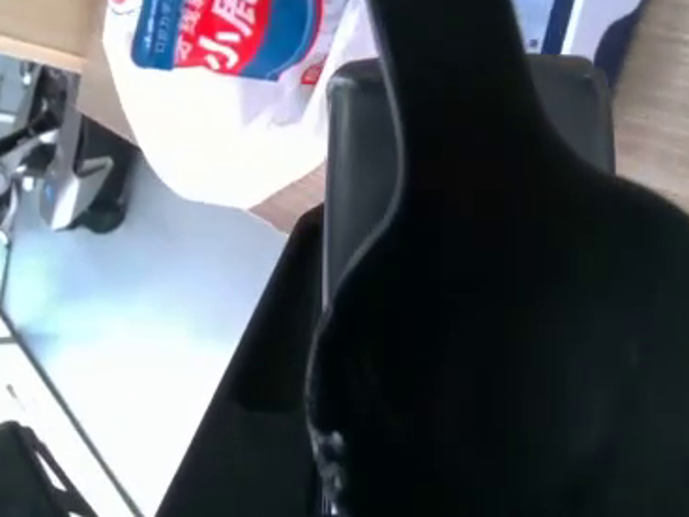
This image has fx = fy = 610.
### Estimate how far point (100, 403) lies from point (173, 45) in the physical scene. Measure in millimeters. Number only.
2197

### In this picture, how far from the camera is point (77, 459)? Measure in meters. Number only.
2.288

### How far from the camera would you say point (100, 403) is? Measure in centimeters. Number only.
229.5

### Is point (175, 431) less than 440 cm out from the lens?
yes

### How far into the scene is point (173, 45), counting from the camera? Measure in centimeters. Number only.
35.3

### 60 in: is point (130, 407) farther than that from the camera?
yes

